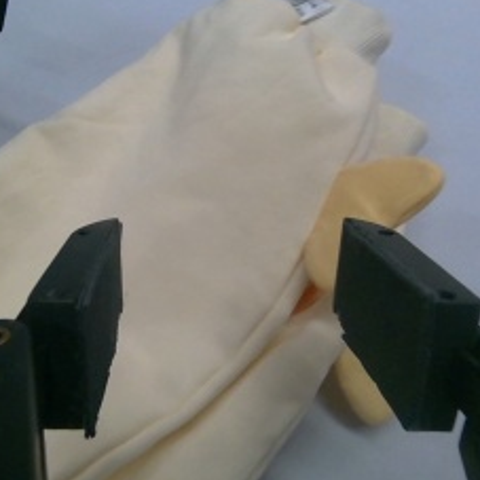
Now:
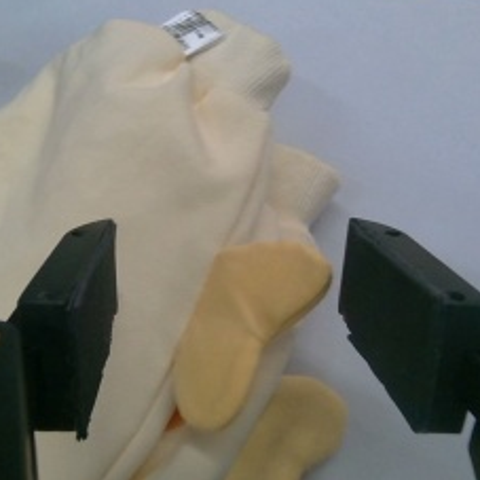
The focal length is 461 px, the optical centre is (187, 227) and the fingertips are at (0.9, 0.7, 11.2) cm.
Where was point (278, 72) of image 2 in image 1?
[381, 37]
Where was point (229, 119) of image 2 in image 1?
[345, 69]
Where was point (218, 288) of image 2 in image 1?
[342, 195]
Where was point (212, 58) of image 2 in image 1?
[325, 23]
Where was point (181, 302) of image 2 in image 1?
[307, 209]
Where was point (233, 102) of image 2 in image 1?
[348, 57]
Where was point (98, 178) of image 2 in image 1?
[236, 111]
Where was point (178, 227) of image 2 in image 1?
[305, 150]
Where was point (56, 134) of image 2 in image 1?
[190, 80]
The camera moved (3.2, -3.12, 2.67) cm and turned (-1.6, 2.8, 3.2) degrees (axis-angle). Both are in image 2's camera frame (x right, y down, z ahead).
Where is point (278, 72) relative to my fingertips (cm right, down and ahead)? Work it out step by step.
In image 1: (381, 37)
Lens distortion: small
With the camera's turn undone = (381, 37) rotated by (1.6, -2.8, -3.2) degrees = (346, 16)
Parallax in x = 346 - 278 = 68 px
Pixels from centre = 346 - 187 = 159 px
Depth = (focal length · move right - pixels from centre · move ahead) / parallax = (461 · 3.2 - 159 · 2.67) / 68 = (1475.2 - 424.53) / 68 = 1050.67 / 68 = 15.5 cm
Right of the camera = (x - centre x) · depth / focal length = (278 - 187) · 15.5 / 461 = 3.1 cm
Down from the camera = (y - centre y) · depth / focal length = (72 - 227) · 15.5 / 461 = -5.2 cm
Offset = (right, down, depth) - fingertips = (3.1, -5.2, 15.5) - (0.9, 0.7, 11.2) = (2.2, -5.9, 4.3) cm
Would closing now pinch that exact spot? no
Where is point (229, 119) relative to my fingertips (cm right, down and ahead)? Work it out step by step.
In image 1: (345, 69)
Lens distortion: small
With the camera's turn undone = (345, 69) rotated by (1.6, -2.8, -3.2) degrees = (312, 49)
Parallax in x = 312 - 229 = 83 px
Pixels from centre = 312 - 187 = 125 px
Depth = (focal length · move right - pixels from centre · move ahead) / parallax = (461 · 3.2 - 125 · 2.67) / 83 = (1475.2 - 333.75) / 83 = 1141.45 / 83 = 13.8 cm
Right of the camera = (x - centre x) · depth / focal length = (229 - 187) · 13.8 / 461 = 1.3 cm
Down from the camera = (y - centre y) · depth / focal length = (119 - 227) · 13.8 / 461 = -3.2 cm
Offset = (right, down, depth) - fingertips = (1.3, -3.2, 13.8) - (0.9, 0.7, 11.2) = (0.4, -3.9, 2.6) cm
Would closing now pinch that exact spot? no
